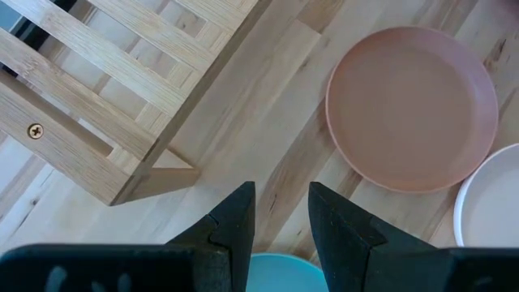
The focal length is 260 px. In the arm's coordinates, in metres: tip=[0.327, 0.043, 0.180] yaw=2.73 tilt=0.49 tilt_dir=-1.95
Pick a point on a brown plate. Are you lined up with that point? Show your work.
Brown plate: pixel (411, 100)
Where the gripper would land: (273, 189)
Offset right in the picture ≈ 0.164 m
Offset up in the picture ≈ 0.102 m
Picture right, in the arm's axes = (cos(yaw), sin(yaw)) = (cos(2.73), sin(2.73)) = (-0.916, 0.400)
Picture up, in the arm's axes = (-sin(yaw), cos(yaw)) = (-0.400, -0.916)
Move = offset right × picture right + offset up × picture up = 0.164 × (-0.916, 0.400) + 0.102 × (-0.400, -0.916) = (-0.191, -0.028) m
Goal = tip + move = (0.327, 0.043) + (-0.191, -0.028) = (0.136, 0.015) m
Length of the move = √((-0.191)² + (-0.028)²) = 0.193 m
Lined up (within 0.02 m)? 0.193 ≥ 0.02, so no
